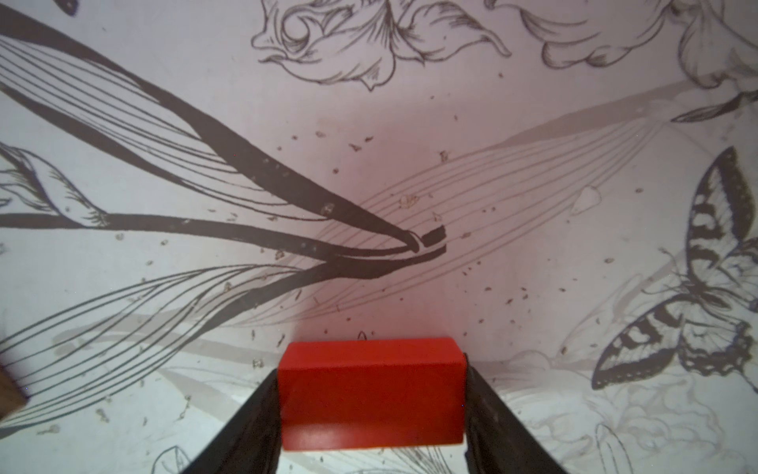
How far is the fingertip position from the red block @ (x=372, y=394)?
approximately 9 mm
